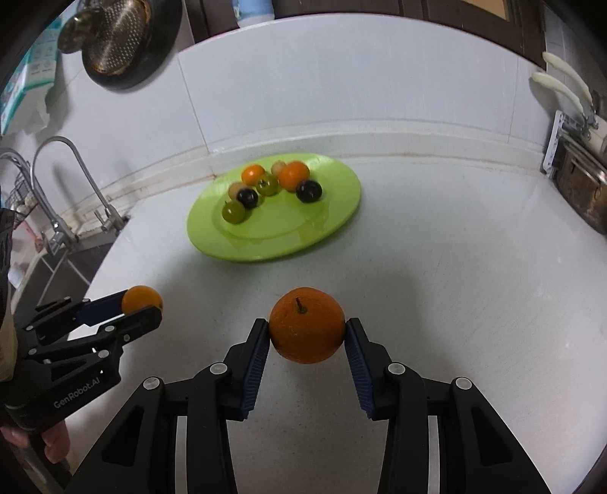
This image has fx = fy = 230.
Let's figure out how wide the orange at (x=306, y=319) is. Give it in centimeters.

The orange at (x=306, y=319): about 3.7 centimeters.

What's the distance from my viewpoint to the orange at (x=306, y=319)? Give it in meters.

Estimated at 0.104 meters.

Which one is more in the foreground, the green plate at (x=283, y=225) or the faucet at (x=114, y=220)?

The green plate is in front.

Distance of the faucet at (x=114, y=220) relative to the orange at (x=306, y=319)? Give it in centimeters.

Looks like 46.5 centimeters.

